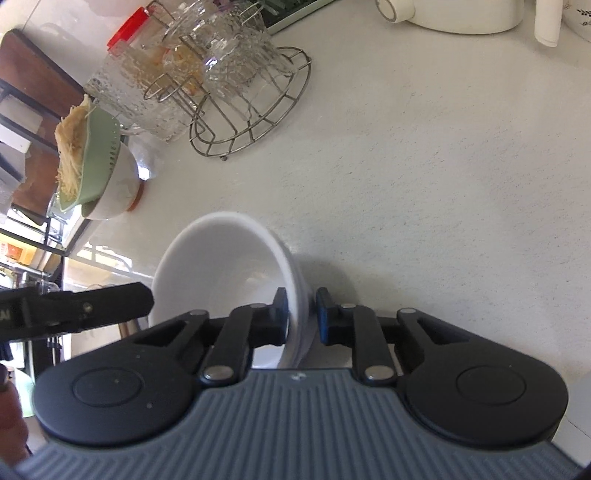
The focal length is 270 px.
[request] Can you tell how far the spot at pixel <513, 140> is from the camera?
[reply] About 14.3 cm
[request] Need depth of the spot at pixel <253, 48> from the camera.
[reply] About 17.7 cm
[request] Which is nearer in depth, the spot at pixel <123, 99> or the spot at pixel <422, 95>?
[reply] The spot at pixel <422, 95>
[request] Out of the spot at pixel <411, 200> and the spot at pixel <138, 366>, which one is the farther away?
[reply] The spot at pixel <411, 200>
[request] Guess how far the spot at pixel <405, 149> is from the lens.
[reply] About 18.1 cm
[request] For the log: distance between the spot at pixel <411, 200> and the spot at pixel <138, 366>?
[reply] About 17.1 cm
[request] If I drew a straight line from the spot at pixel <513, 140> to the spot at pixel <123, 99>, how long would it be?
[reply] About 40.2 cm
